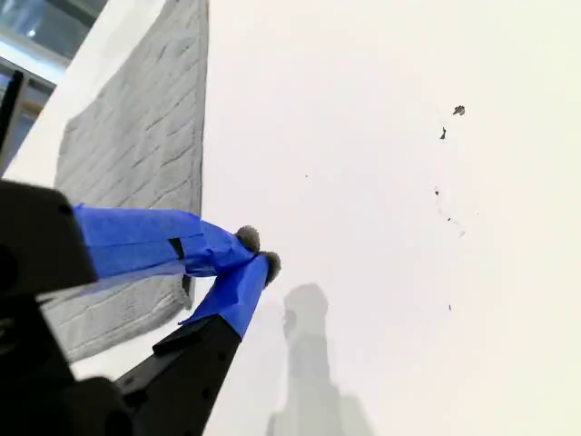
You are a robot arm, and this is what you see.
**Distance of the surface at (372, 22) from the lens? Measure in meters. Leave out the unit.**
0.174

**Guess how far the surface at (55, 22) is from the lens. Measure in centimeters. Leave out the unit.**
228.4

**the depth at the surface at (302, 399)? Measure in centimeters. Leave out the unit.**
14.2

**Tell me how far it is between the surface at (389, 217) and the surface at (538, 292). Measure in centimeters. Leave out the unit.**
5.0

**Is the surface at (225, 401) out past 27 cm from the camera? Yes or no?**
no

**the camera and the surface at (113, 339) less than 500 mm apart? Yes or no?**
yes

